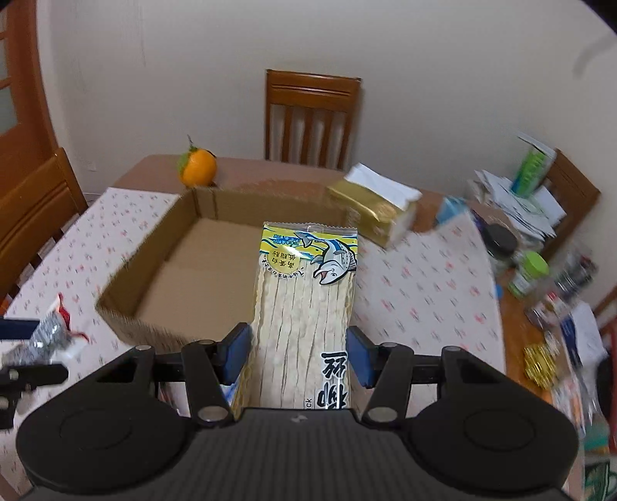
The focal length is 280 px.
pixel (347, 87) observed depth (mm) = 973
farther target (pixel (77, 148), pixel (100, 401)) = pixel (77, 148)
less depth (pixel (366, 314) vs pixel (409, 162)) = pixel (366, 314)
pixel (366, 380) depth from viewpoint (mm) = 98
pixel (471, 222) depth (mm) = 398
